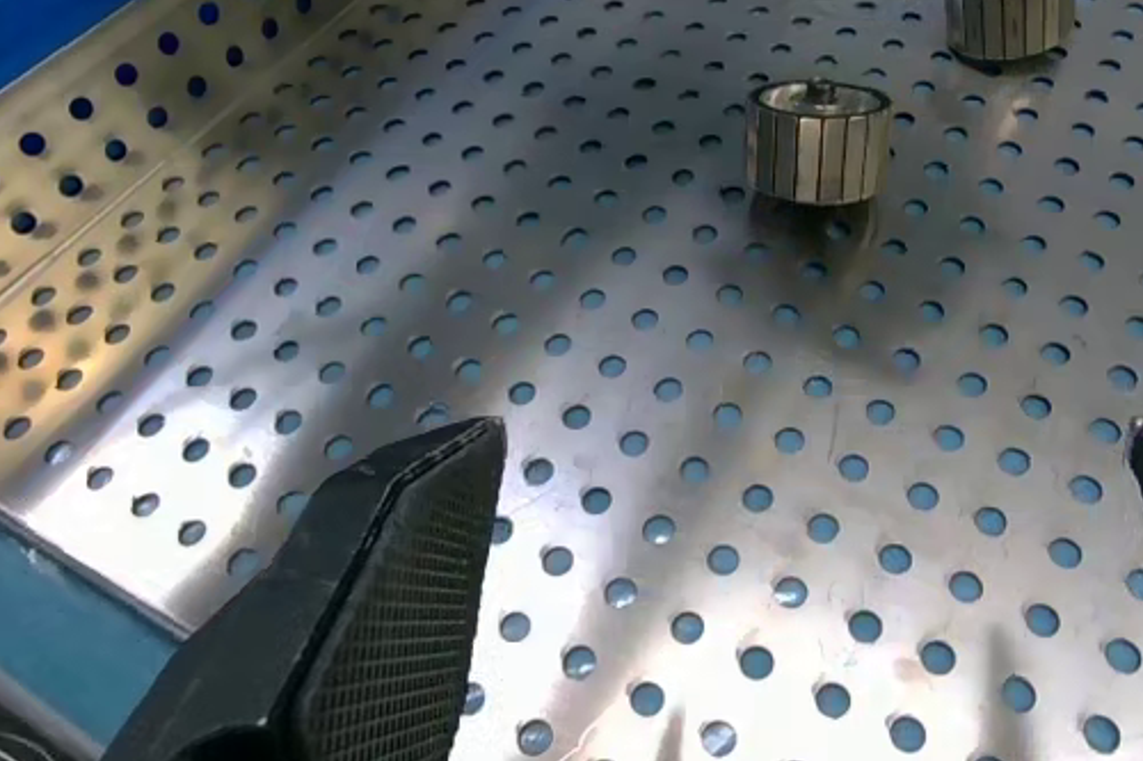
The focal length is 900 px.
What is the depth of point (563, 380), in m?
0.210
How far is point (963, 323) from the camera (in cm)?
21.1
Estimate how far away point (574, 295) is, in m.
0.225
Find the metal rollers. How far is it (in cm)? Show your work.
Pixel: (819, 135)
Edge pixels: (747, 135), (888, 151)
Span in pixels = sqrt((888 - 747)**2 + (151 - 135)**2) = 142 px
True span ~ 3.5 cm
Distance from the camera = focal length * true span / span in pixels = 900 * 3.5 / 142 = 22.2 cm
